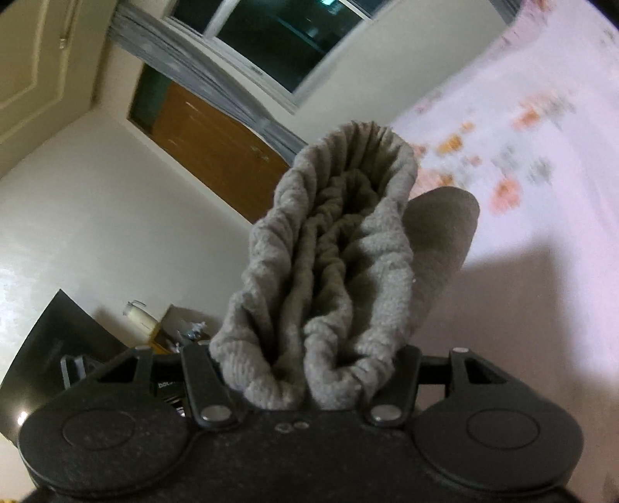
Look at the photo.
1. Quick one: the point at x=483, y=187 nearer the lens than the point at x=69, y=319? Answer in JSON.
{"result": true}
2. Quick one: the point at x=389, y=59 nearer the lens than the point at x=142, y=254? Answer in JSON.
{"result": true}
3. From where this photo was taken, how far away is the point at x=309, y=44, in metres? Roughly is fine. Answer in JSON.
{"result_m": 1.6}
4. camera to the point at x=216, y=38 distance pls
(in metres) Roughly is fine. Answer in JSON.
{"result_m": 1.6}
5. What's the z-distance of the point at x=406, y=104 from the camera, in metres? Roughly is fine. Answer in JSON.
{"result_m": 1.6}
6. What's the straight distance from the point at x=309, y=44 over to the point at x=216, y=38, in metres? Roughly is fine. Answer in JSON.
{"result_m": 0.7}
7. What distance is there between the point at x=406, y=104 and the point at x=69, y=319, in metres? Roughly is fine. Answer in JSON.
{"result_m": 2.6}
